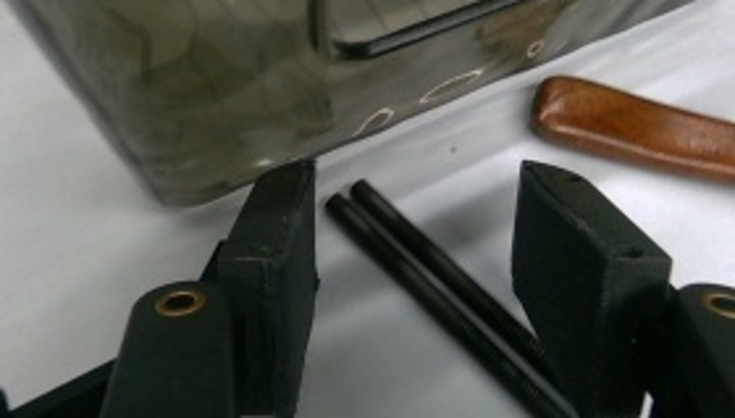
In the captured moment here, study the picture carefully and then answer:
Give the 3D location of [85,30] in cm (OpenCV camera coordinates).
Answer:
(-3.2, -2.0, 6.3)

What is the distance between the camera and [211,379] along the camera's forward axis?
0.056 meters

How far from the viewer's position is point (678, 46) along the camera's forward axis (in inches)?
5.42

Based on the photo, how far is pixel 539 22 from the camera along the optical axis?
0.362ft

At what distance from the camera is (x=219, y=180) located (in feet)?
0.354

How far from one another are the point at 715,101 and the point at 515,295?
7.1 centimetres

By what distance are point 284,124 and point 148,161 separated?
23 millimetres

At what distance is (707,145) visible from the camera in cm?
12.1

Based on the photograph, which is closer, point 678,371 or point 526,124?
point 678,371

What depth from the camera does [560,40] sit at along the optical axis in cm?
12.3

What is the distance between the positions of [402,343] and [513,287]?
0.081 feet

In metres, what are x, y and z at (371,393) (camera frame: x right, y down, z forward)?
(0.001, 0.033, 0.107)

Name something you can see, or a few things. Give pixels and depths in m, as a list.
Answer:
- chopsticks (429,279): 0.113 m

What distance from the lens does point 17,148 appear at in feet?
0.391

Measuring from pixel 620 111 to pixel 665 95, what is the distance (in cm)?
1.9

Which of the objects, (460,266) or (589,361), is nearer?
(589,361)

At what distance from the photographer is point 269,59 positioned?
0.264 ft
